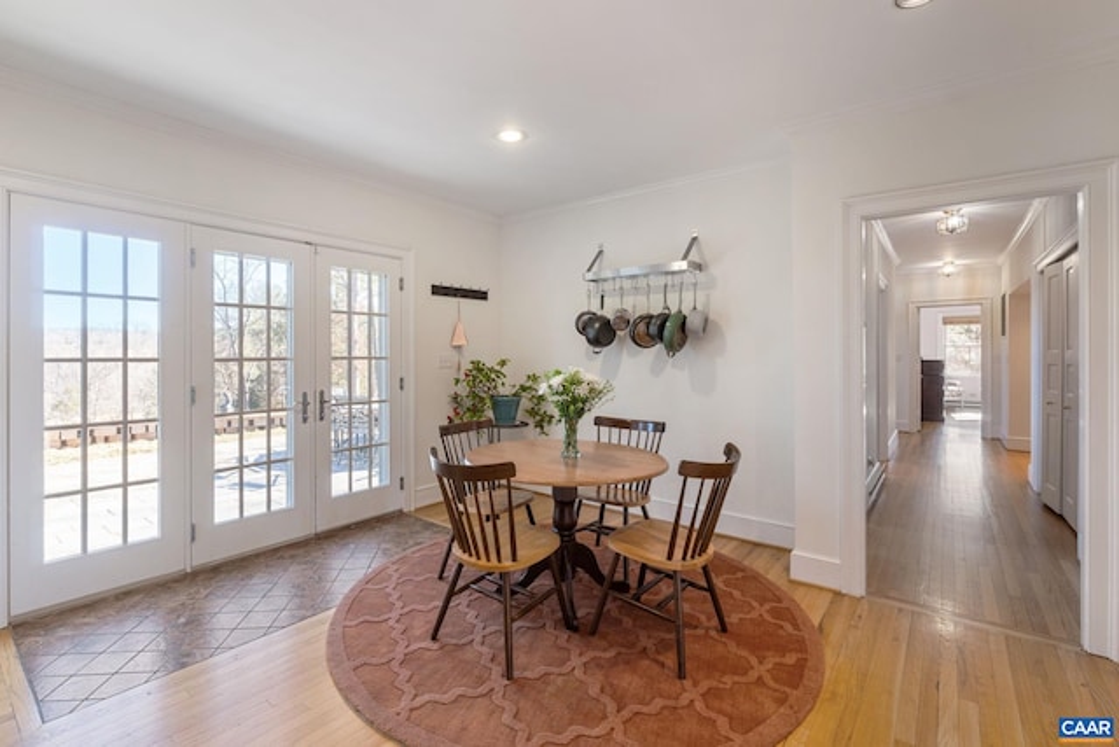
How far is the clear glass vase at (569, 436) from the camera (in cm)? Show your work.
Edge pixels: (570, 418), (570, 459)
Physical size ≈ 23.2 cm
Apparent size = 459 − 418 = 41 px
Focal length ≈ 510 px
Depth = focal length × physical size / apparent size = 510 × 23.2 / 41 = 288.6 cm
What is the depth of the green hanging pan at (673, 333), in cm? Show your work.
Edge pixels: (674, 311), (674, 356)
Physical size ≈ 33.8 cm
Apparent size = 356 − 311 = 45 px
Depth = focal length × physical size / apparent size = 510 × 33.8 / 45 = 383.1 cm
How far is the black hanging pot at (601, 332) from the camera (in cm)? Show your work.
Edge pixels: (591, 314), (610, 346)
Physical size ≈ 32.0 cm
Apparent size = √((610 − 591)² + (346 − 314)²) = 37 px
Depth = focal length × physical size / apparent size = 510 × 32.0 / 37 = 441.1 cm
